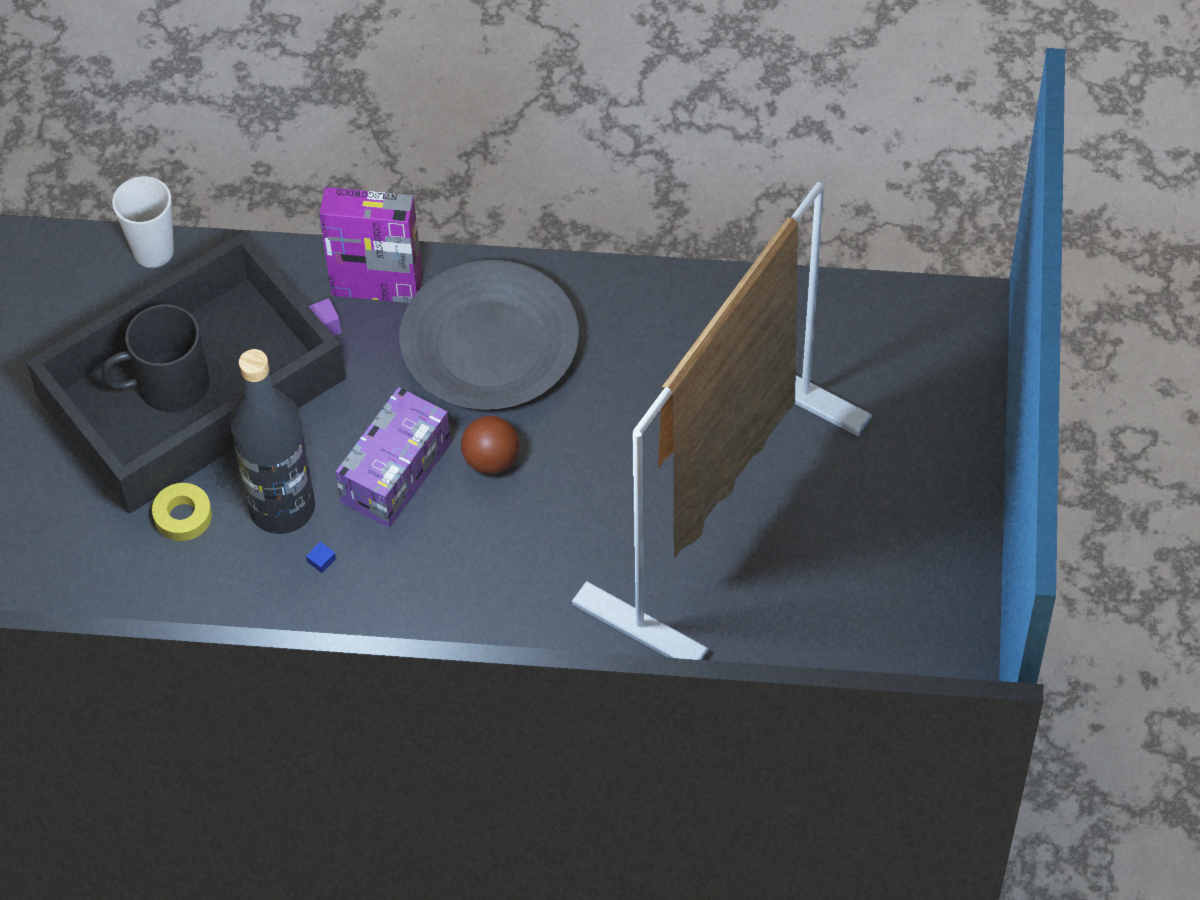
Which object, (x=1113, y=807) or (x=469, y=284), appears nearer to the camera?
(x=469, y=284)

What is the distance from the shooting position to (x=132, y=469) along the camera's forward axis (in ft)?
11.823

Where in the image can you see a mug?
[163,359]

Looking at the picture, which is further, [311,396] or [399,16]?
[399,16]

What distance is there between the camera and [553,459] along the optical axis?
3.689m

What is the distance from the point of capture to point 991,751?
128.95 inches

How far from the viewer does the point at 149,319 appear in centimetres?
369.9

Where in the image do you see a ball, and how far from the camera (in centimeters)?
(490,445), 362.8 centimeters

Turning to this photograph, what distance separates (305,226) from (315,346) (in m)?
1.201

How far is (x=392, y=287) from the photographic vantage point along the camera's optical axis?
378.1 centimetres

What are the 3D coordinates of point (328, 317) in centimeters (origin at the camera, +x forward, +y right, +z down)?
(375.9, -31.8, -15.5)

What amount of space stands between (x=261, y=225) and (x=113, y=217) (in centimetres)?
22.9

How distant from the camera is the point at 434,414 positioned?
3.640m

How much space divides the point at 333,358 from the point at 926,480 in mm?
695

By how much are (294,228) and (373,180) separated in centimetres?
14.7

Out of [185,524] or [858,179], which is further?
[858,179]

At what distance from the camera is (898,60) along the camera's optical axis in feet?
16.584

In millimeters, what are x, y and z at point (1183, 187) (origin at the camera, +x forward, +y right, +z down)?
(4918, 893, -402)

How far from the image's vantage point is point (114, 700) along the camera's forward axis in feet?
11.006
